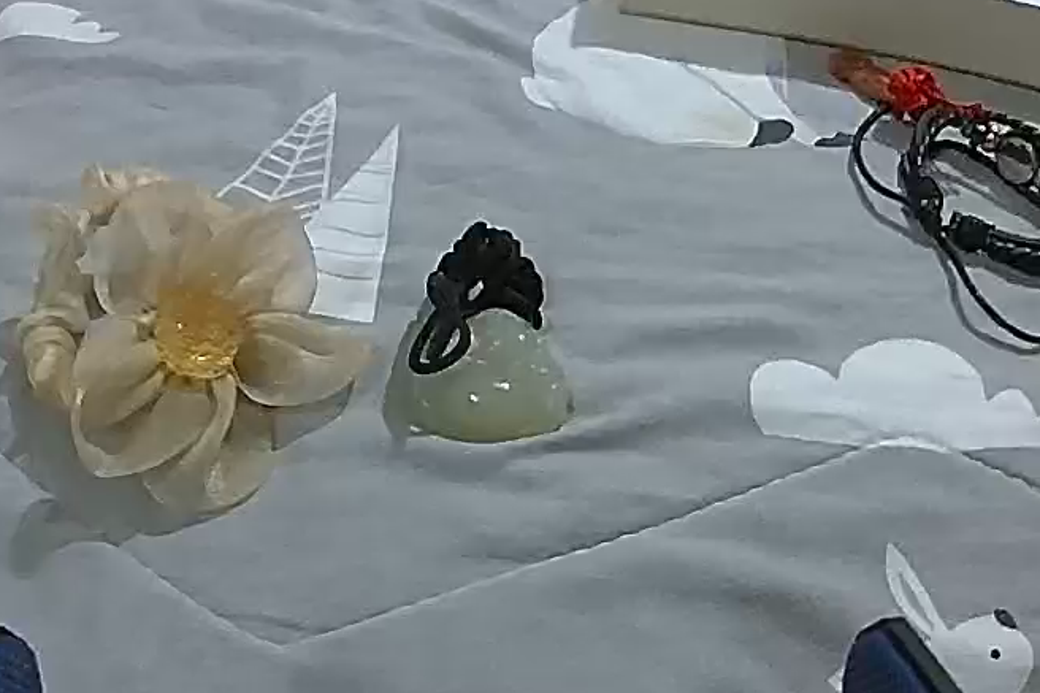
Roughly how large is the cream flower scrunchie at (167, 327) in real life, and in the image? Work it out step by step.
Physical span ≈ 6.5 cm
Opposite edges: (155, 497), (227, 201)
Span in pixels = √((227 - 155)² + (497 - 201)²) = 305 px
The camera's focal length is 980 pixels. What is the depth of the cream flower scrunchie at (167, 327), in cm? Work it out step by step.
Distance from the camera = focal length × physical span / span in pixels = 980 × 6.5 / 305 = 20.9 cm
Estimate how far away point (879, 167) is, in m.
0.271
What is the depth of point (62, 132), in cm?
28.9
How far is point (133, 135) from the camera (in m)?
0.286
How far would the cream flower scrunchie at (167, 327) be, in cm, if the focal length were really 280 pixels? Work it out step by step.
Distance from the camera = focal length × physical span / span in pixels = 280 × 6.5 / 305 = 6.0 cm
